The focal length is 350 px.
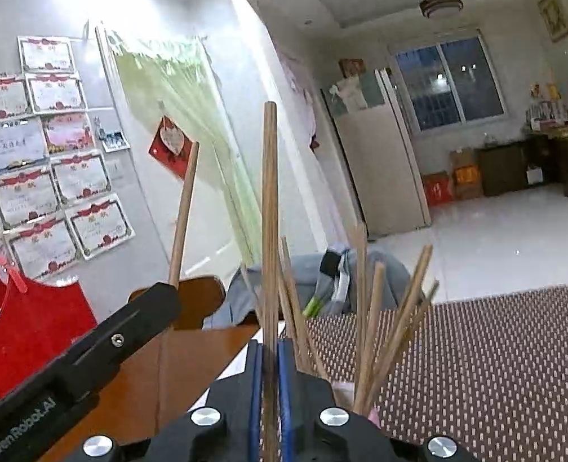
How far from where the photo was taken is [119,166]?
1413 mm

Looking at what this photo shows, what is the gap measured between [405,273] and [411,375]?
0.286 meters

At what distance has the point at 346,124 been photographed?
3535 mm

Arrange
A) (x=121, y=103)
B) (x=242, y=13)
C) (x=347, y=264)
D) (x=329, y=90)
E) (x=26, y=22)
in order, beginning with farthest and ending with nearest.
(x=329, y=90)
(x=242, y=13)
(x=121, y=103)
(x=26, y=22)
(x=347, y=264)

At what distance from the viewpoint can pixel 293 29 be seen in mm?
3459

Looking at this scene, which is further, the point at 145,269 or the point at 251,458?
the point at 145,269

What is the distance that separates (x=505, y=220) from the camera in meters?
2.827

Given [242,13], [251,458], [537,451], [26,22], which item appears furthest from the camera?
[242,13]

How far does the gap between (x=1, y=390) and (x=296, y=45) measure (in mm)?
3685

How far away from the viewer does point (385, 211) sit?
3.611m

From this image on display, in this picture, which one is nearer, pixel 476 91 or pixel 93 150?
pixel 93 150

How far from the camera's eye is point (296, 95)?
2678 millimetres

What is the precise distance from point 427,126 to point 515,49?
1.742 metres

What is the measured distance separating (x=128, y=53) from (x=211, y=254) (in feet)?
4.143

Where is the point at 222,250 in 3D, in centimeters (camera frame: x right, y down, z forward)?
(-38.2, 11.7, 217.2)

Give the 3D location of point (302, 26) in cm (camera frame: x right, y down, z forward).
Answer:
(24.3, -237.3, 355.4)

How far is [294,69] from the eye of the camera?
3.036 m

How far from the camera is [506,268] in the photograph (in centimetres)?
199.1

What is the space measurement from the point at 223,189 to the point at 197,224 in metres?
0.430

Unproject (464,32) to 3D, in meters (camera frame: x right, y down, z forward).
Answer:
(2.361, -2.651, 3.612)

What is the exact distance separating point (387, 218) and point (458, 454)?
3.718 metres

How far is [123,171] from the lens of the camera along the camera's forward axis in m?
1.432
